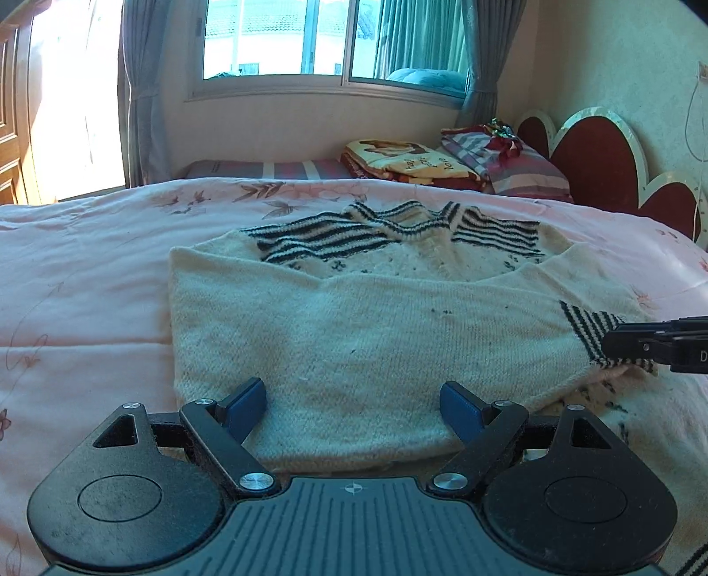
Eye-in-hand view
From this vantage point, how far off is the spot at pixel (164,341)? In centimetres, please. 16.5 centimetres.
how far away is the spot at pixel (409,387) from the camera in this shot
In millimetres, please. 157 millimetres.
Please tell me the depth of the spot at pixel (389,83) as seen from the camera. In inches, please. 60.0 inches.
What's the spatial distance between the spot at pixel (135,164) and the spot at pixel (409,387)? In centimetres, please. 176.1 centimetres.
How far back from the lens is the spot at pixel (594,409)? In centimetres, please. 14.7 centimetres.
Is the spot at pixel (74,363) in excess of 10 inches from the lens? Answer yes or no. No.
